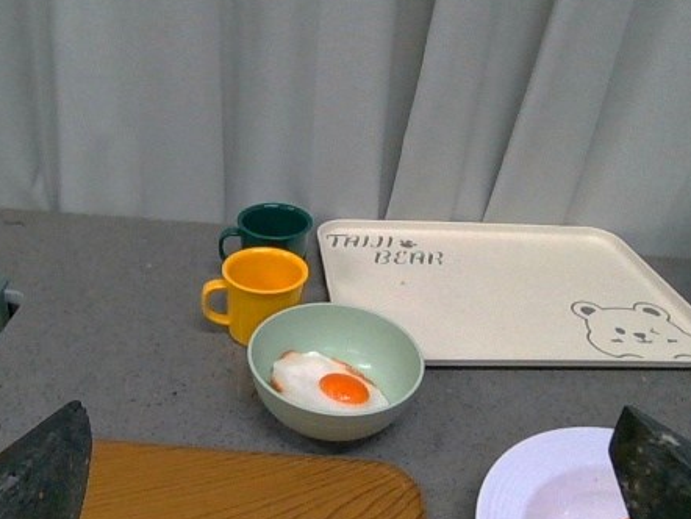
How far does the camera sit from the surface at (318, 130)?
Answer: 0.726 metres
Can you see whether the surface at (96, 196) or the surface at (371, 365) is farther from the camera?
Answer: the surface at (96, 196)
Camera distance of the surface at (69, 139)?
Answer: 0.723 metres
